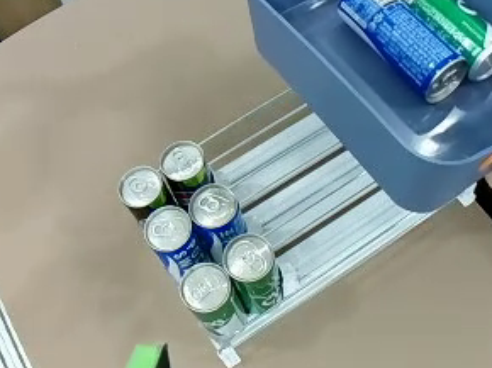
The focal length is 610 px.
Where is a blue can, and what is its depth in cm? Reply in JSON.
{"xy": [369, 7], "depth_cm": 54.2}
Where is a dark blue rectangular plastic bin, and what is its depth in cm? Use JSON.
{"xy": [433, 161], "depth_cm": 43.3}
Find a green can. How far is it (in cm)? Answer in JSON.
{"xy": [470, 34], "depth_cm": 52.4}
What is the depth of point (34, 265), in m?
0.757
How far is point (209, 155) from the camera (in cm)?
82.6
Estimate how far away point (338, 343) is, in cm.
70.5
